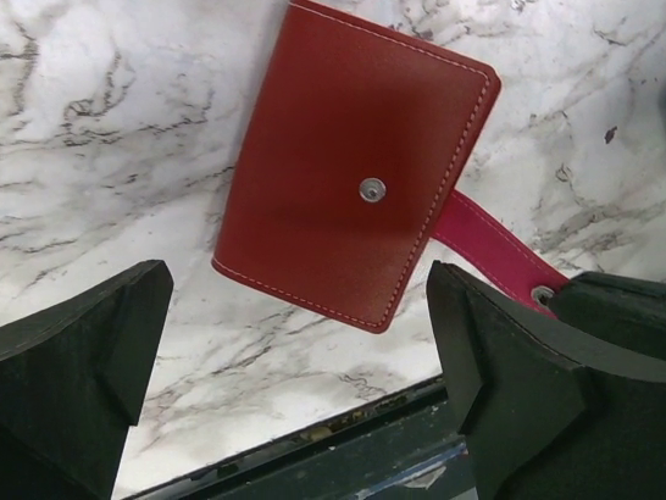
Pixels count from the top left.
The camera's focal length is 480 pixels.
If this image is rotated 90 degrees clockwise, would the pink-red strap at (x=465, y=228) end up below or above the gripper? -> below
Someone sharing the camera's viewpoint is told to glance toward the pink-red strap at (x=465, y=228). With 12 o'clock straight ahead, should they glance nearer 9 o'clock or 3 o'clock? -> 3 o'clock
